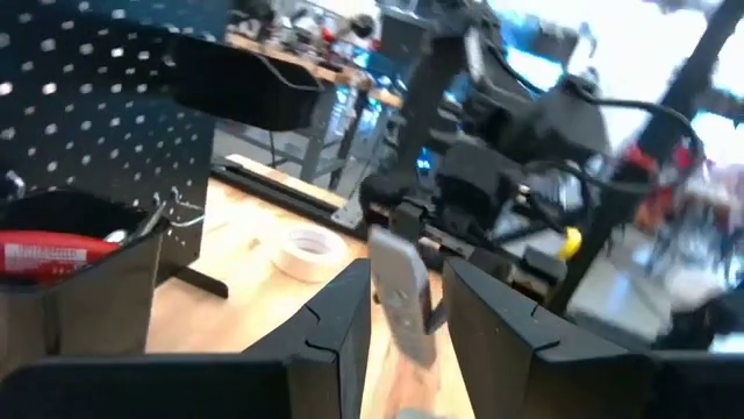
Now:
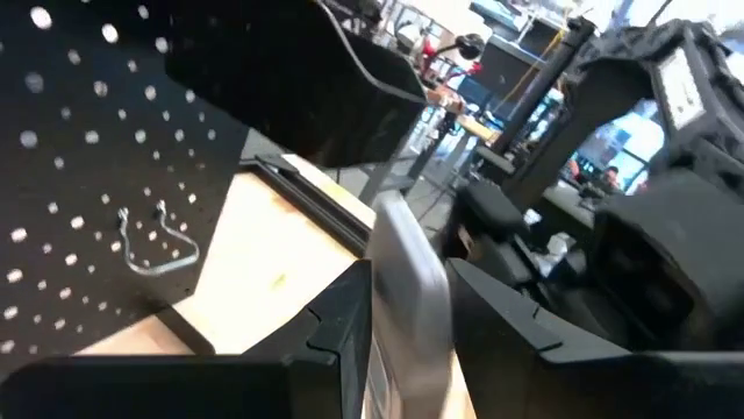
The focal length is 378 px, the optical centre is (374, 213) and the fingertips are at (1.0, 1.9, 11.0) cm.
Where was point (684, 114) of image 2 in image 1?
[474, 73]
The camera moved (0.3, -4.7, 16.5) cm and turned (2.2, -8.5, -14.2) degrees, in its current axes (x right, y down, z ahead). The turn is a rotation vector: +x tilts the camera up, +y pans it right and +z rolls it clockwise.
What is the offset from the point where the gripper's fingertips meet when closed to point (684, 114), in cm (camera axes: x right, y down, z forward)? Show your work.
Same point in image 1: (474, 73)
Lens distortion: small
With the camera's turn undone = (474, 73) rotated by (-2.2, 8.5, 14.2) degrees = (566, 119)
Disparity in x = 566 − 684 = -118 px
Pixels from centre = 566 − 374 = 192 px
Depth = (focal length × move right − pixels from centre × move ahead) ÷ disparity = (378 × 0.3 − 192 × 16.5) ÷ (-118) = (113.4 − 3168) ÷ (-118) = -3054.6 ÷ (-118) = 25.9 cm
Right of the camera ≈ 21.5 cm
Down from the camera ≈ -6.8 cm
From the fingertips = (right, down, depth) − fingertips = (21.5, -6.8, 25.9) − (1.0, 1.9, 11.0) = (20.5, -8.7, 14.9) cm
Between the fingers? no
